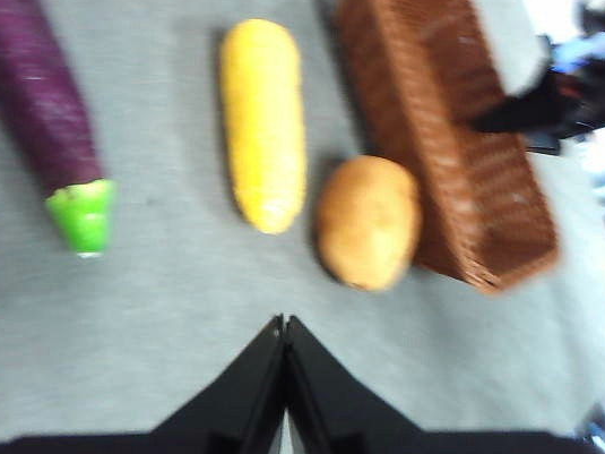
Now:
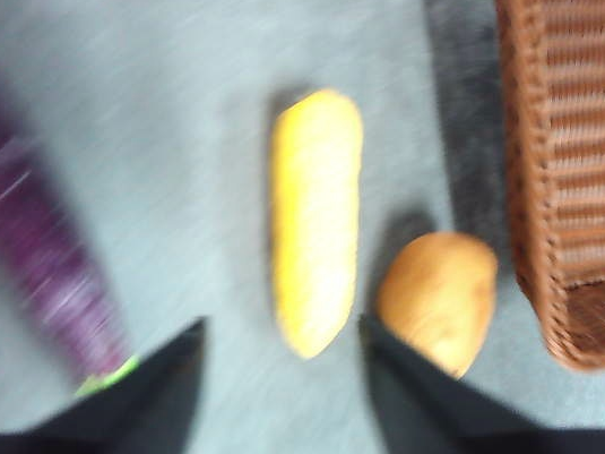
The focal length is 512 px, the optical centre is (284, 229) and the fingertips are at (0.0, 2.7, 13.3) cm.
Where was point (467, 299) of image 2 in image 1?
[394, 194]
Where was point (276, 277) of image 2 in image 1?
[233, 162]
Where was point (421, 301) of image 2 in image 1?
[356, 198]
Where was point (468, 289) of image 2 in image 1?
[394, 187]
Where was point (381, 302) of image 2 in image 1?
[321, 211]
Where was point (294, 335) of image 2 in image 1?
[256, 209]
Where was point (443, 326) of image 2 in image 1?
[378, 215]
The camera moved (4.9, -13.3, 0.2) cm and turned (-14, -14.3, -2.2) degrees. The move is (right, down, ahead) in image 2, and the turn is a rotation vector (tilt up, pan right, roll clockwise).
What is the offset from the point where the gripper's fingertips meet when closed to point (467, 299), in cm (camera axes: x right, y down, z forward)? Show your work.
Same point in image 1: (394, 194)
Lens distortion: small
Corrected for the turn = (394, 194) rotated by (14, 14.3, 2.2) degrees = (553, 61)
Disparity in y = 61 − 299 = -238 px
Pixels from centre = 61 − 229 = -168 px
Depth = (focal length × move down − pixels from centre × move ahead) ÷ disparity = (512 × (-13.3) − (-168) × 0.2) ÷ (-238) = (-6809.6 − (-33.6)) ÷ (-238) = -6776 ÷ (-238) = 28.5 cm
Right of the camera = (x − centre x) × depth ÷ focal length = (467 − 284) × 28.5 ÷ 512 = 10.2 cm
Down from the camera = (y − centre y) × depth ÷ focal length = (299 − 229) × 28.5 ÷ 512 = 3.9 cm
Offset = (right, down, depth) − fingertips = (10.2, 3.9, 28.5) − (0.0, 2.7, 13.3) = (10.2, 1.2, 15.2) cm
If I closed now, would that point be between the fingertips? no
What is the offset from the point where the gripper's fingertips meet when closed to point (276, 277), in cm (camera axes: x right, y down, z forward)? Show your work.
Same point in image 1: (233, 162)
Lens distortion: small
Corrected for the turn = (233, 162) rotated by (14, 14.3, 2.2) degrees = (368, 27)
Disparity in y = 27 − 277 = -250 px
Pixels from centre = 27 − 229 = -202 px
Depth = (focal length × move down − pixels from centre × move ahead) ÷ disparity = (512 × (-13.3) − (-202) × 0.2) ÷ (-250) = (-6809.6 − (-40.4)) ÷ (-250) = -6769.2 ÷ (-250) = 27.1 cm
Right of the camera = (x − centre x) × depth ÷ focal length = (276 − 284) × 27.1 ÷ 512 = -0.4 cm
Down from the camera = (y − centre y) × depth ÷ focal length = (277 − 229) × 27.1 ÷ 512 = 2.5 cm
Offset = (right, down, depth) − fingertips = (-0.4, 2.5, 27.1) − (0.0, 2.7, 13.3) = (-0.4, -0.2, 13.8) cm
If I closed now, would that point be between the fingertips? no
